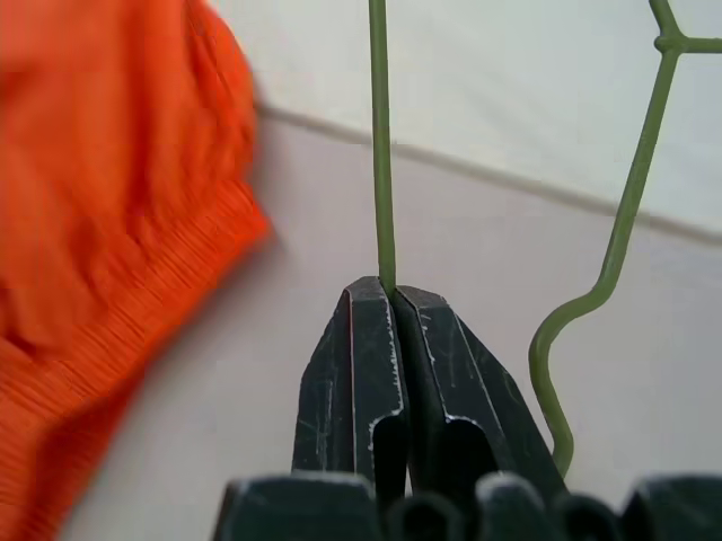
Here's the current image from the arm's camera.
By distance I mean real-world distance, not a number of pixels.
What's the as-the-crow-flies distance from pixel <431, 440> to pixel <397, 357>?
Around 12 millimetres

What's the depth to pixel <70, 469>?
Around 149 millimetres

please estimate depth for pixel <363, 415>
Around 58 millimetres

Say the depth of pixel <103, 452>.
Around 154 millimetres

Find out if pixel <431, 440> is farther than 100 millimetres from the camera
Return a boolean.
False

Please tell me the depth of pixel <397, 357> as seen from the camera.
Around 66 millimetres

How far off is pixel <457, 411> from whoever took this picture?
Around 59 millimetres

